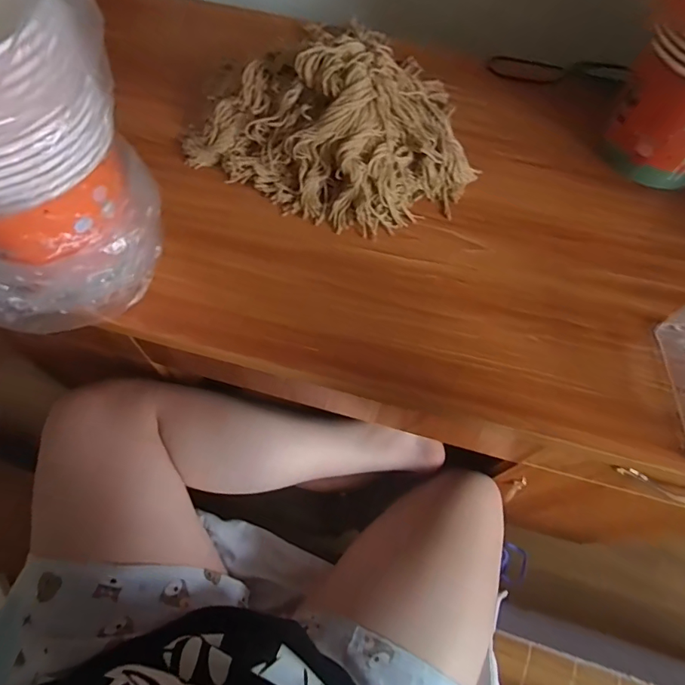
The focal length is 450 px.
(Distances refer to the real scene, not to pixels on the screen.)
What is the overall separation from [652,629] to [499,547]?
1.487 feet

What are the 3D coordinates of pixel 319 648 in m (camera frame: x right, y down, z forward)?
(-0.026, 0.347, 0.515)

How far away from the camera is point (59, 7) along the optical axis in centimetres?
30.4

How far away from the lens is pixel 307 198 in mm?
516

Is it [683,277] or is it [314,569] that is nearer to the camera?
[683,277]

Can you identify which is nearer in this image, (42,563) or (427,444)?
(42,563)

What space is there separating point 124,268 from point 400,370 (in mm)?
289

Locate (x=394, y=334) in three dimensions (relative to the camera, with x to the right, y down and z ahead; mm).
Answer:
(52, -8, 454)

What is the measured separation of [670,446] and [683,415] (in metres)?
0.041

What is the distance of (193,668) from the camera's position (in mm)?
406

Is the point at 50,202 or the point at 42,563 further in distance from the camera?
the point at 42,563

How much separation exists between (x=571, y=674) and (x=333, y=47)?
0.864 m

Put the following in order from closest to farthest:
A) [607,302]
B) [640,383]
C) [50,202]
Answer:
[50,202] → [640,383] → [607,302]

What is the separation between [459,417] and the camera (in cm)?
52.5

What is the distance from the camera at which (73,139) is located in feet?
1.105

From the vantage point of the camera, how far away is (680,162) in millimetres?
509

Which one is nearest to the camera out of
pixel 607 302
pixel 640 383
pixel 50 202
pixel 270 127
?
pixel 50 202

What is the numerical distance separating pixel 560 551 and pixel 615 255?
82.1cm

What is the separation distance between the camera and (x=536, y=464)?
569 millimetres

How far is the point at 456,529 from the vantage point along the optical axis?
60.2 centimetres

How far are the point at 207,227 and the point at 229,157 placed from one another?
10.3 centimetres

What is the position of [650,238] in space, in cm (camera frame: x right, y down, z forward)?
(34.7, -11.7, 51.2)

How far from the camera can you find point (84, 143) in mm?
346
